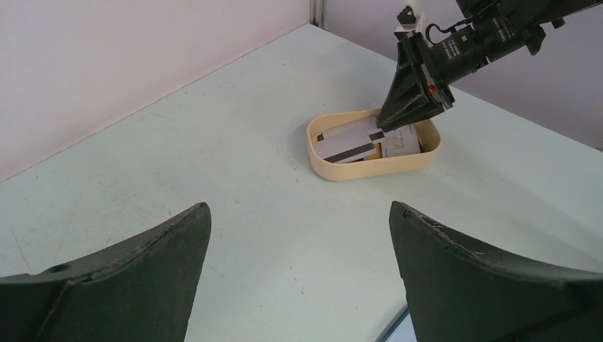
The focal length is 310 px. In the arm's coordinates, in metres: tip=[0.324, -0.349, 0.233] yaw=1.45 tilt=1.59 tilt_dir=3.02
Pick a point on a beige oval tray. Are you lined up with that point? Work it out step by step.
Beige oval tray: at (338, 172)
Going straight down, the gripper lands at: (300, 328)
Offset right in the image ~ 0.050 m
Offset up in the image ~ 0.187 m
Image right, in the arm's axes = (cos(yaw), sin(yaw)) = (cos(1.45), sin(1.45)) = (0.121, 0.993)
Image up, in the arm's axes = (-sin(yaw), cos(yaw)) = (-0.993, 0.121)
Move = offset right * image right + offset up * image up = 0.050 * (0.121, 0.993) + 0.187 * (-0.993, 0.121) = (-0.180, 0.072) m
Goal = tip + move = (0.324, -0.349) + (-0.180, 0.072) = (0.144, -0.277) m
Distance to move = sqrt((-0.180)**2 + 0.072**2) = 0.194 m
Lined up (within 0.02 m)? 0.194 >= 0.02, so no
